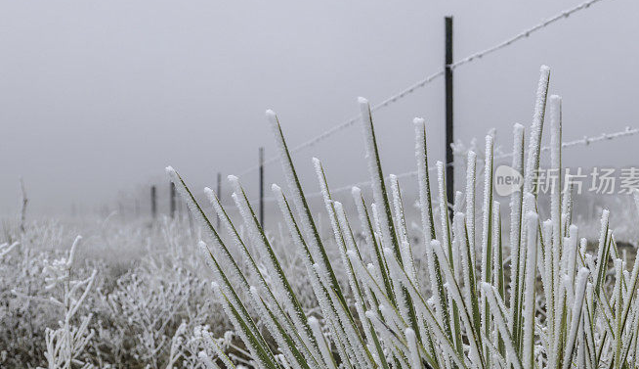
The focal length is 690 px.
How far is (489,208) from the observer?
3.28ft

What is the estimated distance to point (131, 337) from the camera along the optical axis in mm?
4042

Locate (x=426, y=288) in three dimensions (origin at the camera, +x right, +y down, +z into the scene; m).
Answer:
(0.61, 0.59, 3.97)

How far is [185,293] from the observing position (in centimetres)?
391

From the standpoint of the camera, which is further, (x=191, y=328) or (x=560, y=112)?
(x=191, y=328)

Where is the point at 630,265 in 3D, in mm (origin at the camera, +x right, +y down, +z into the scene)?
(2574, 671, 5731)

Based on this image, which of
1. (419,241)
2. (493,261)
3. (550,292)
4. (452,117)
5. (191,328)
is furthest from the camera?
(419,241)

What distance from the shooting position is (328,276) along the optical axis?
0.88m

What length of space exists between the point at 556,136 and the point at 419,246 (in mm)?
6878

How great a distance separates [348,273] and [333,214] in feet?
0.32

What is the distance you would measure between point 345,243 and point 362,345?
0.19 meters

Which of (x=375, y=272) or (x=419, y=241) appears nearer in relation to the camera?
(x=375, y=272)

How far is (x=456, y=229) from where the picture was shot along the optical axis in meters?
0.97

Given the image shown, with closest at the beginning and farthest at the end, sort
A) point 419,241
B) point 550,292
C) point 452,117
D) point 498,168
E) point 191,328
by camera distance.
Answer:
point 550,292 → point 498,168 → point 191,328 → point 452,117 → point 419,241

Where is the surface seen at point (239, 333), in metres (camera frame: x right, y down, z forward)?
(-0.11, 0.20, 0.93)

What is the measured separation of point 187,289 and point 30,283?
971 millimetres

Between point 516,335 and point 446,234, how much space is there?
18 centimetres

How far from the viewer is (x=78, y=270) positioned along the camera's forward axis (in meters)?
5.64

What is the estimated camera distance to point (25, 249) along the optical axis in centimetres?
475

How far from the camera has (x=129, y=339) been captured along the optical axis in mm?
4026

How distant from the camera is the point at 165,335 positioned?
4112mm

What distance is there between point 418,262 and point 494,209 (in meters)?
4.80

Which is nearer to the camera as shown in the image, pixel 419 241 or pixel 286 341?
pixel 286 341
